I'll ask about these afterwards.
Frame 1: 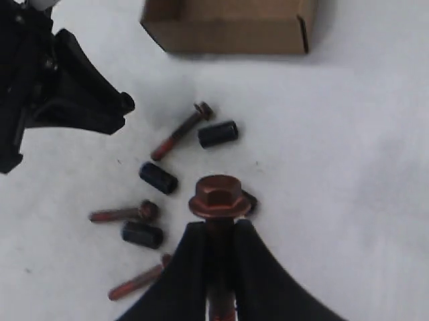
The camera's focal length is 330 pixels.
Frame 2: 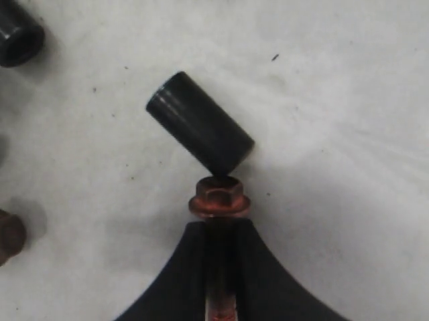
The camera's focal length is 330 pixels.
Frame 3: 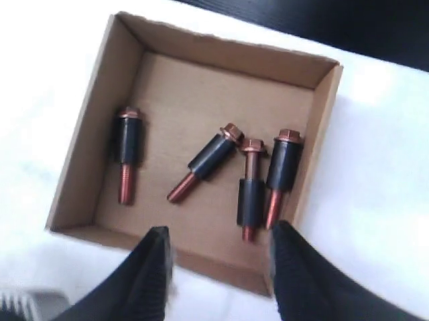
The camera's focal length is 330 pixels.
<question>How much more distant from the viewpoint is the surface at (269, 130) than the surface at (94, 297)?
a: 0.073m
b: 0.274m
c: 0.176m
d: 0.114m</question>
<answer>c</answer>
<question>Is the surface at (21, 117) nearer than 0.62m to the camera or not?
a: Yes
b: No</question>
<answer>a</answer>
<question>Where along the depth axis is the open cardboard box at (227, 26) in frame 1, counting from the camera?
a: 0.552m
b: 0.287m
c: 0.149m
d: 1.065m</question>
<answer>b</answer>
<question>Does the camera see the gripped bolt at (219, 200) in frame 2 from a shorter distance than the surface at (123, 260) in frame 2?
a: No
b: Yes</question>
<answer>b</answer>
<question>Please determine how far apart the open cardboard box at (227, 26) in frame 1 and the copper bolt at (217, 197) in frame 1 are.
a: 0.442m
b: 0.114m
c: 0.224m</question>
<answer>c</answer>
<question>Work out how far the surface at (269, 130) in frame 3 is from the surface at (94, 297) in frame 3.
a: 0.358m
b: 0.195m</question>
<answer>b</answer>
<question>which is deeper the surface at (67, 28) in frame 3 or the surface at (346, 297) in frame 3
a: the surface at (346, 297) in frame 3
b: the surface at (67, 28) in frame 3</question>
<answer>b</answer>
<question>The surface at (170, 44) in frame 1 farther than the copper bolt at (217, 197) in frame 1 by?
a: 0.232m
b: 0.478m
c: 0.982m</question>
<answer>a</answer>
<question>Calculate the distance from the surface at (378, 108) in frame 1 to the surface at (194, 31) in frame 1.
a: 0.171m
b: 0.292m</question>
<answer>a</answer>
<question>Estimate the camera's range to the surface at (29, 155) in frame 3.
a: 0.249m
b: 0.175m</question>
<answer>a</answer>
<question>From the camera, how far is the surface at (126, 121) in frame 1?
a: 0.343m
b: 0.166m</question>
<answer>a</answer>
